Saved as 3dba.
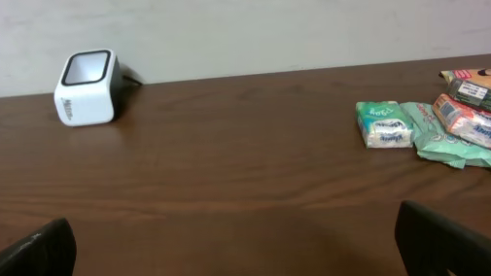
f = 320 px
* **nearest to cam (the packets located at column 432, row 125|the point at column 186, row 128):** The packets located at column 432, row 125.
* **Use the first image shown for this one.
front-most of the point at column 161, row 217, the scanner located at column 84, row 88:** The point at column 161, row 217.
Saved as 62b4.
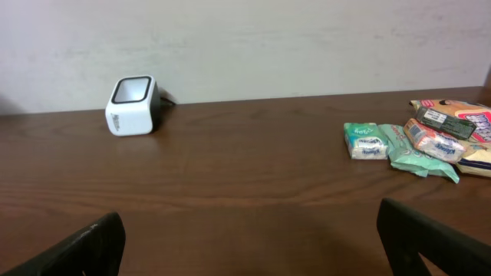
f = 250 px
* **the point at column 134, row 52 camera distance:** 53.2 centimeters.
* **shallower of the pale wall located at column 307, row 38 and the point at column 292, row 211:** The point at column 292, row 211.
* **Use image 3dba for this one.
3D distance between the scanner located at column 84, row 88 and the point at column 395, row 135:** 42.1 centimeters.
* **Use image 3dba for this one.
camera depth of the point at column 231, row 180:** 36.6 centimeters.
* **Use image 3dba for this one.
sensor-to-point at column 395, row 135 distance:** 38.5 centimeters.
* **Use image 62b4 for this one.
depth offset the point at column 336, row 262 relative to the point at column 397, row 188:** -8.0 centimeters.
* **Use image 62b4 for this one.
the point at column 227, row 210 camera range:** 31.9 centimeters.
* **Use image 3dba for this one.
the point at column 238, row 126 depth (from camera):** 45.9 centimeters.
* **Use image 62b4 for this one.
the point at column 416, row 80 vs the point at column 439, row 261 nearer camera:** The point at column 439, row 261.
